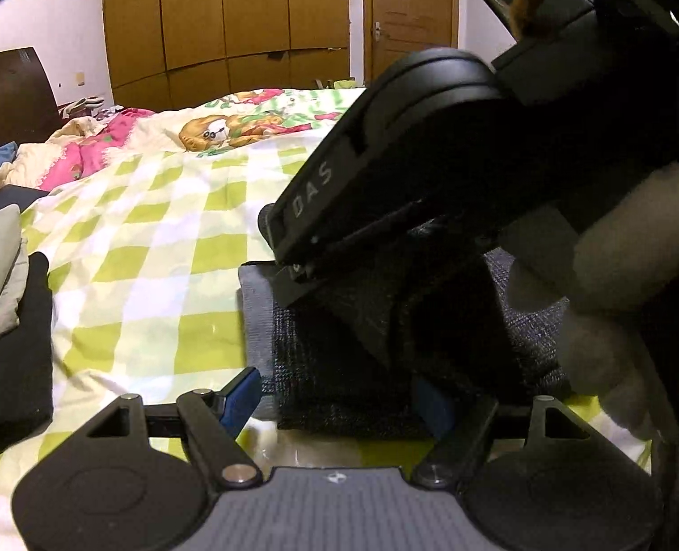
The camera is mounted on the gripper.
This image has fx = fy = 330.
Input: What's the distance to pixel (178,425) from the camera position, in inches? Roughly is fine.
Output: 3 inches
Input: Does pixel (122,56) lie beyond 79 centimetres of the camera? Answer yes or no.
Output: yes
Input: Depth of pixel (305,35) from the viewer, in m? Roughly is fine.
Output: 1.74 metres
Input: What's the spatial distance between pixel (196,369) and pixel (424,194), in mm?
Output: 187 millimetres
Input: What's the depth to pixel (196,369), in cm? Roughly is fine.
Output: 20 centimetres
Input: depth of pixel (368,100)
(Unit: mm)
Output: 67 millimetres
